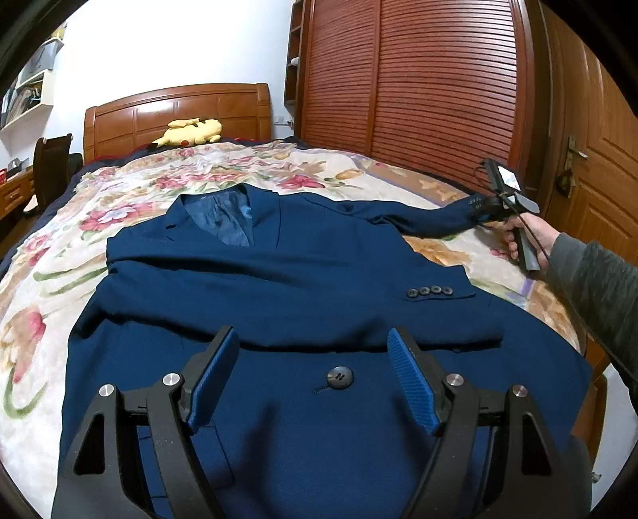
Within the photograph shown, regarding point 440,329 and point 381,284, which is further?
point 381,284

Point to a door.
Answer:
[598,160]

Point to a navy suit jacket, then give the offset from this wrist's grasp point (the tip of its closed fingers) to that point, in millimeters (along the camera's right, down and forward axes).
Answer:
[303,280], offset (-8, -24, 122)

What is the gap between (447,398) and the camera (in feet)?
0.198

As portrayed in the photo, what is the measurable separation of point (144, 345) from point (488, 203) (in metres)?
0.516

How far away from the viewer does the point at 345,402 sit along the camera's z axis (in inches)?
5.87

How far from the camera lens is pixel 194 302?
205 millimetres

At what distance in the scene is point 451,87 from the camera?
57.8cm

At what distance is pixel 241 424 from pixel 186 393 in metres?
0.089

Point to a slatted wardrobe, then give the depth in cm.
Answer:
(419,80), 67.2 cm

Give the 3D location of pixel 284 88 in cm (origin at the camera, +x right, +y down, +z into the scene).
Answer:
(-21.9, -143.2, 156.9)

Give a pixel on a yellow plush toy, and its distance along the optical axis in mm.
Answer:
[191, 132], 1193 mm

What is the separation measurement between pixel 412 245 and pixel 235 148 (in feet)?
3.978

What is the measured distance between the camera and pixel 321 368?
17.4 cm

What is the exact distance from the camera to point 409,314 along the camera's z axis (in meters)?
0.205

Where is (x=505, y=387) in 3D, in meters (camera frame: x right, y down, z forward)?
(0.164, 0.100, 0.143)

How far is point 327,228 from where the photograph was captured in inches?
15.06

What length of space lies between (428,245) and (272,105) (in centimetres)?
179.4

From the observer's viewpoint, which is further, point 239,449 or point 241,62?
point 241,62

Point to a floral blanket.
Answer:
(60, 280)

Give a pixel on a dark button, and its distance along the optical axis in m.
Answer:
[340, 377], 0.159 m

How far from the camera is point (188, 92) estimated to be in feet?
3.957
